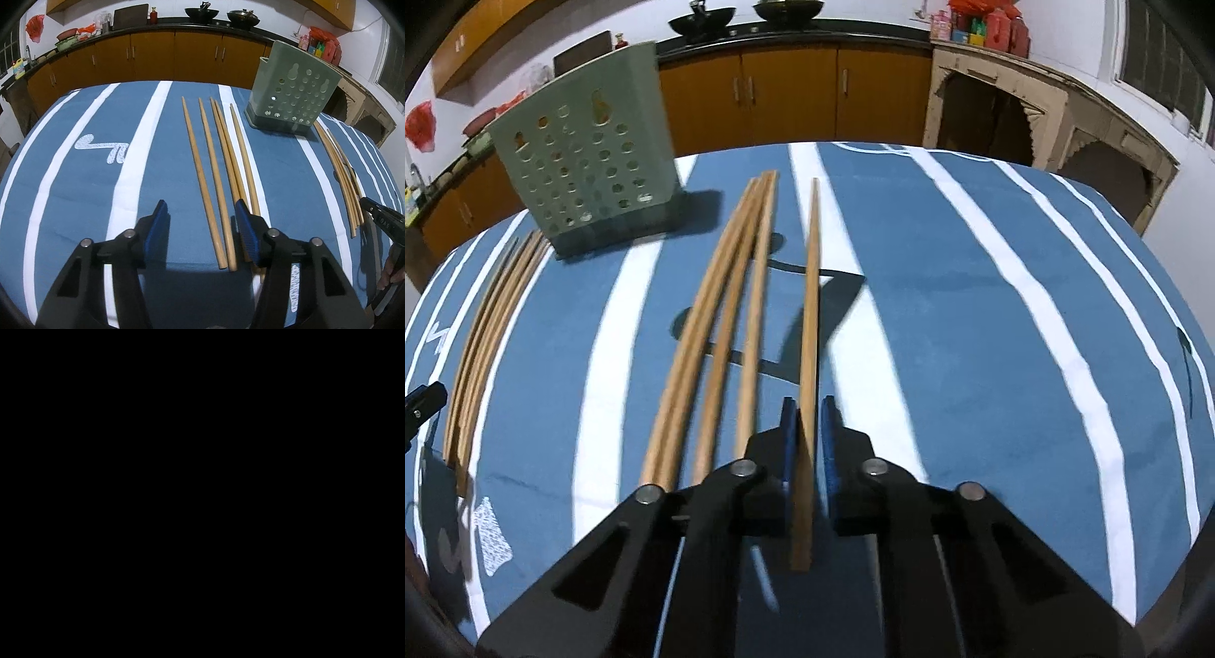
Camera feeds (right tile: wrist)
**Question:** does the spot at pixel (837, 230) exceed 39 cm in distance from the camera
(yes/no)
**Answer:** No.

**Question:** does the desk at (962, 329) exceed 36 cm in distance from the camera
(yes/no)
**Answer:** No.

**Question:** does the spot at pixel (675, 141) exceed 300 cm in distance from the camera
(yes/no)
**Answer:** No.

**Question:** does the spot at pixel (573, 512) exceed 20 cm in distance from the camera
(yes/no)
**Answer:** No.

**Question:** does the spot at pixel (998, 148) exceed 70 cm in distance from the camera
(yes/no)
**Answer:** Yes.

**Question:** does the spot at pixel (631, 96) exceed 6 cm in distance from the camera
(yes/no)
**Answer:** Yes.

